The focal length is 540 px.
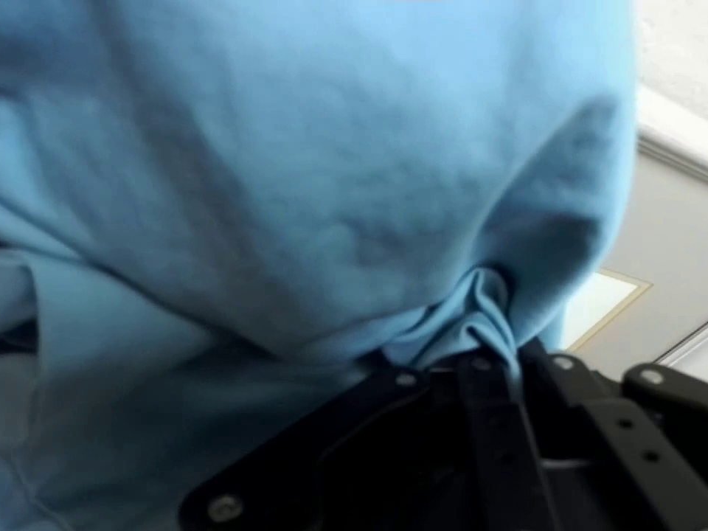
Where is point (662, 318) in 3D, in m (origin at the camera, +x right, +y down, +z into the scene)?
(0.275, 0.047, 0.462)

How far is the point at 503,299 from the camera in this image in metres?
0.137

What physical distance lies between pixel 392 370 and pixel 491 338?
0.087ft

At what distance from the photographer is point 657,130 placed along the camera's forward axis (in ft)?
0.997

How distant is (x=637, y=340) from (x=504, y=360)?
43.0 centimetres

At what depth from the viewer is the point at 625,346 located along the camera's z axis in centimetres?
49.2

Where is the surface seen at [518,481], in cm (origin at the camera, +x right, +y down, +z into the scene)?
(2.5, 3.2, 7.9)

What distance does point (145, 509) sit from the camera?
134mm

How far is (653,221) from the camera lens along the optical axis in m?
0.370

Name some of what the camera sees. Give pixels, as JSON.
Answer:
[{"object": "cloth", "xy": [292, 184]}]

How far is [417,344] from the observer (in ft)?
0.434

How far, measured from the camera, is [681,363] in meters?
0.515

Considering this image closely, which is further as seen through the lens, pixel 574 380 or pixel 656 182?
pixel 656 182

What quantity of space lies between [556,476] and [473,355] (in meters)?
0.043

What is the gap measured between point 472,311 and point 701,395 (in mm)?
53

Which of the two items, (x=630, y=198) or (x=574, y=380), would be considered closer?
(x=574, y=380)

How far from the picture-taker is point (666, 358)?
51.0 cm
